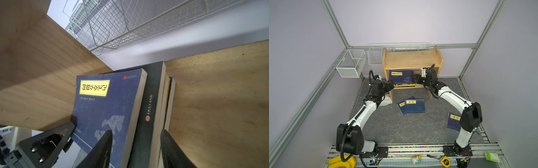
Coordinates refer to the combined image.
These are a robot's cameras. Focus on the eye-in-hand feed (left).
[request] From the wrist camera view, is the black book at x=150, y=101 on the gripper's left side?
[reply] No
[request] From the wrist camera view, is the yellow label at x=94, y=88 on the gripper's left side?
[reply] Yes
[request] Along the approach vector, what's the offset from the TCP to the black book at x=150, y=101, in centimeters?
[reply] Approx. 3.9 centimeters.
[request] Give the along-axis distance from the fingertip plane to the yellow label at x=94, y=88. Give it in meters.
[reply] That'd be 0.105 meters.
